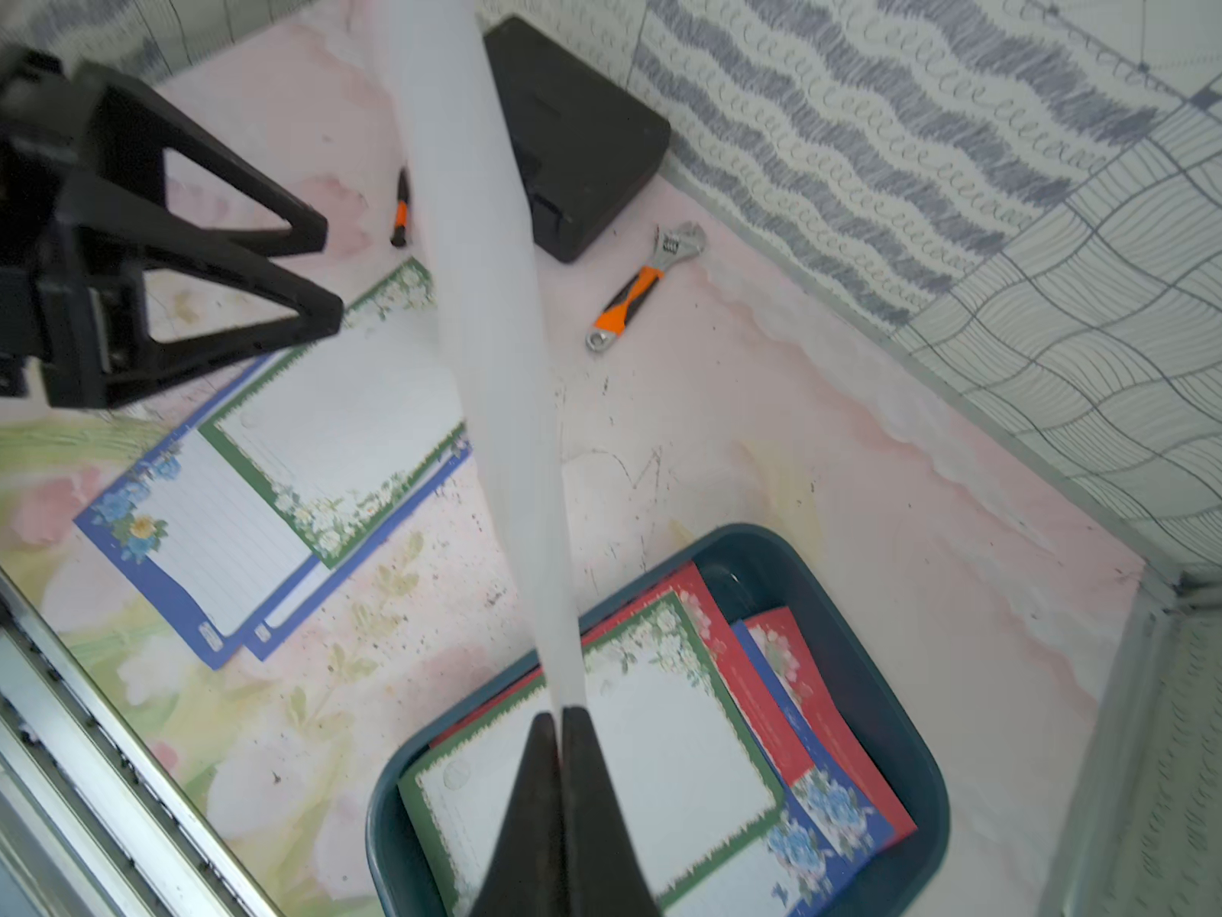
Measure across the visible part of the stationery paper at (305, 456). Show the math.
Real size: about 19.0 cm
Opposite edges: (235, 381), (382, 539)
Size in pixels = sqrt((382 - 235)^2 + (539 - 381)^2) = 216 px
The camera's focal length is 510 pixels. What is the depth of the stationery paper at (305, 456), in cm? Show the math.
Distance = focal length * real size / size in pixels = 510 * 19.0 / 216 = 44.9 cm
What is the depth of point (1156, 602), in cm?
52.5
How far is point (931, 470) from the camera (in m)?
0.527
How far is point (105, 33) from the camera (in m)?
0.532
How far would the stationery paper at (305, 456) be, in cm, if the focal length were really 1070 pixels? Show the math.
Distance = focal length * real size / size in pixels = 1070 * 19.0 / 216 = 94.1 cm
